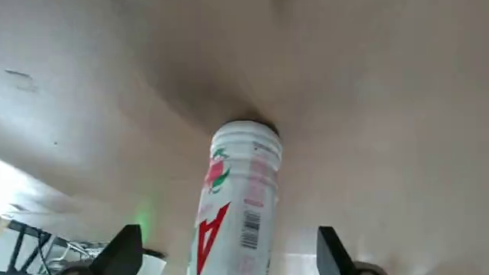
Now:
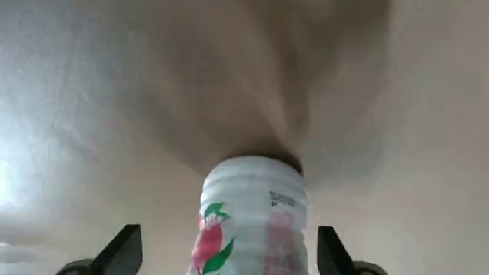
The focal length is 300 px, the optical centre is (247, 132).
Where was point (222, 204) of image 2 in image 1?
[224, 149]
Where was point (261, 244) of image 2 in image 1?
[246, 170]
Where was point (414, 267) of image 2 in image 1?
[374, 212]
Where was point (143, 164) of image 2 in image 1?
[173, 126]
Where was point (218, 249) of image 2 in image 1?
[221, 174]
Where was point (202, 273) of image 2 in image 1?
[211, 187]
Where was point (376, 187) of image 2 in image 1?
[328, 143]
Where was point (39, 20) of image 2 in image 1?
[122, 40]
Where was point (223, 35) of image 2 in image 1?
[223, 49]
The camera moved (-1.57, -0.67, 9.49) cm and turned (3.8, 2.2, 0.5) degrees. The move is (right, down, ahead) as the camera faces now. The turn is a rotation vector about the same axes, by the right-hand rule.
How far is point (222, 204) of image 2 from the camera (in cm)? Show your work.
Match in image 1: (224, 149)
Lens distortion: small
Without the rotation = (224, 149) rotated by (-3.8, -2.2, -0.5) degrees = (212, 169)
Parallax in y = 169 − 204 = -35 px
Pixels from centre = 169 − 132 = 37 px
Depth = (focal length × move down − pixels from centre × move ahead) ÷ parallax = (300 × (-0.67) − 37 × 9.49) ÷ (-35) = (-201 − 351.13) ÷ (-35) = -552.13 ÷ (-35) = 15.8 cm
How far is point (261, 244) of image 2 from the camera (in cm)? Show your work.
Match in image 1: (246, 170)
Lens distortion: small
Without the rotation = (246, 170) rotated by (-3.8, -2.2, -0.5) degrees = (235, 191)
Parallax in y = 191 − 244 = -53 px
Pixels from centre = 191 − 132 = 59 px
Depth = (focal length × move down − pixels from centre × move ahead) ÷ parallax = (300 × (-0.67) − 59 × 9.49) ÷ (-53) = (-201 − 559.91) ÷ (-53) = -760.91 ÷ (-53) = 14.4 cm
